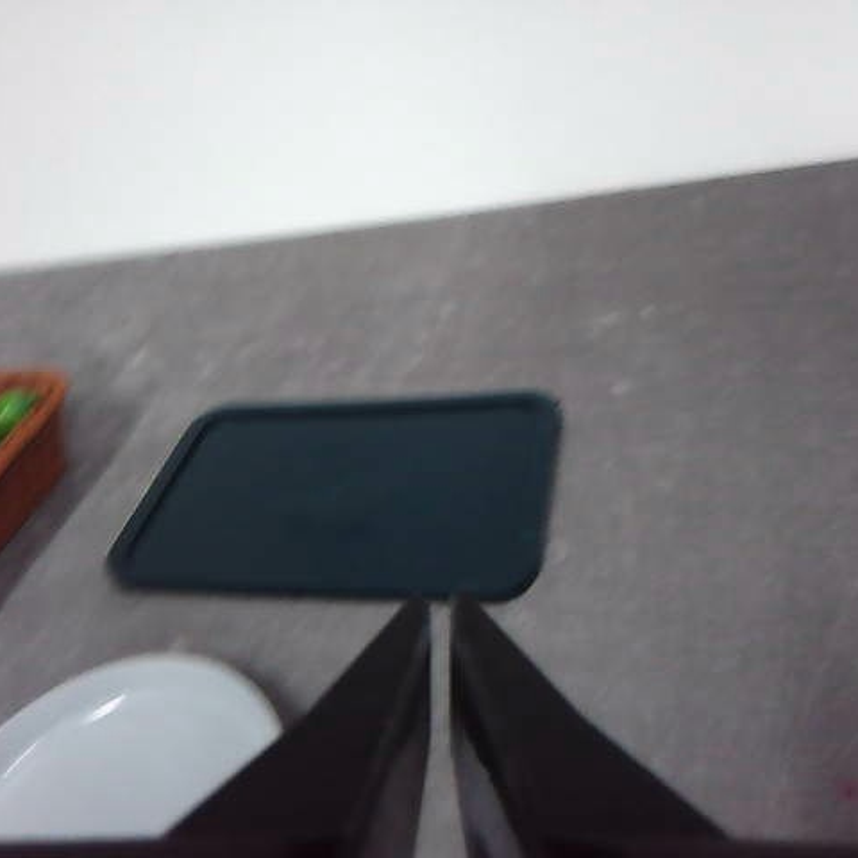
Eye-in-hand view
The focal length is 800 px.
Q1. Could you work out how far sideways the hand needs to shift to line up with the white plate at 126,746? Round it. Reply in plain English.
A1. The lateral move that lines the hand up with the white plate at 126,746 is 0.15 m left.

Q2. The white plate at 126,746: how far in front of the fingers, along the direction the hand points? Round it. Reply in plain English.
A2. The fingertips would come level with the white plate at 126,746 after a forward move of 0.21 m.

